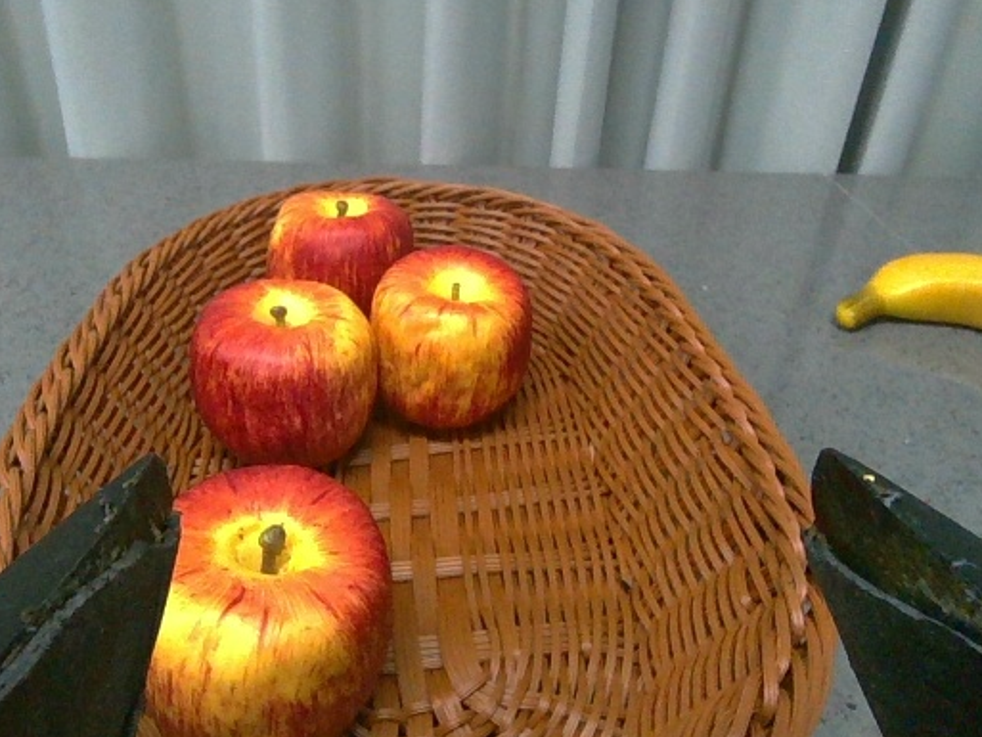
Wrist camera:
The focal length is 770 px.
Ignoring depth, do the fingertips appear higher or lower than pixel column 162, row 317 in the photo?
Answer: lower
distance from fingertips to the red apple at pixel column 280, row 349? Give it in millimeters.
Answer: 171 mm
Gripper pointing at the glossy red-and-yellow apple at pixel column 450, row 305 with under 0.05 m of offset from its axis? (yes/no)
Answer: no
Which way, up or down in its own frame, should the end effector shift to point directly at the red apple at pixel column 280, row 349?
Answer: down
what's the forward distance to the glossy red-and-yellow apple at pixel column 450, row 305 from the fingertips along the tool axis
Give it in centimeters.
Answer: 17.6 cm
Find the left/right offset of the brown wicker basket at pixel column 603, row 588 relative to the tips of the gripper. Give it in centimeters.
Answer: 5.6 cm right
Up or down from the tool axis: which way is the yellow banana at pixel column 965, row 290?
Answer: down
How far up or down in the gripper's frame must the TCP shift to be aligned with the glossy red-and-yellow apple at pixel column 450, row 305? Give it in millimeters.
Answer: 78 mm down
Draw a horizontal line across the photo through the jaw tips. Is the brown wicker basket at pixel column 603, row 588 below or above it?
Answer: below
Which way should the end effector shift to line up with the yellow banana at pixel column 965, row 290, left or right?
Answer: right
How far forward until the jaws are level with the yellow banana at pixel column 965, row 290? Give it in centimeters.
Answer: 28.2 cm
